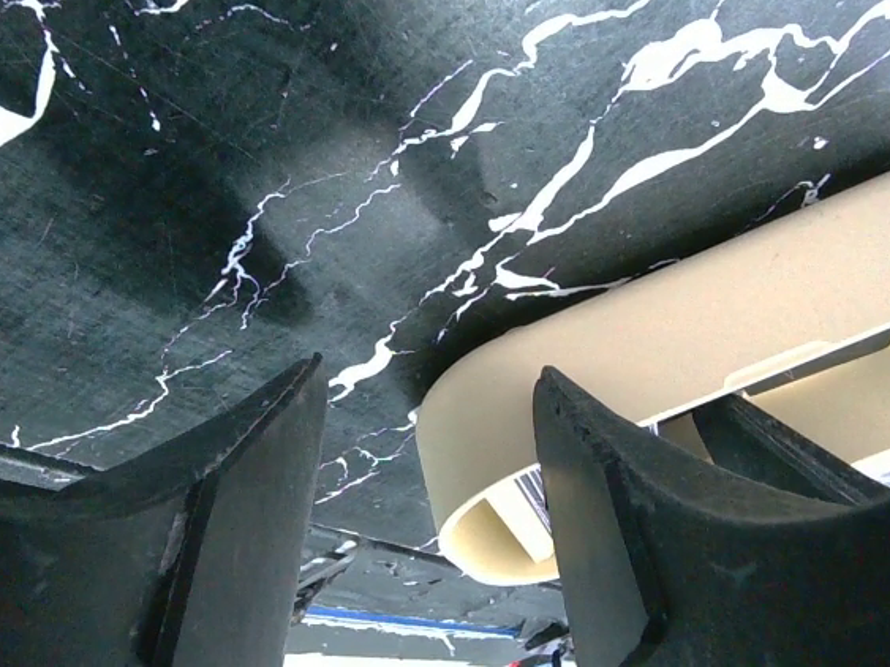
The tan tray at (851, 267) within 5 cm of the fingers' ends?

no

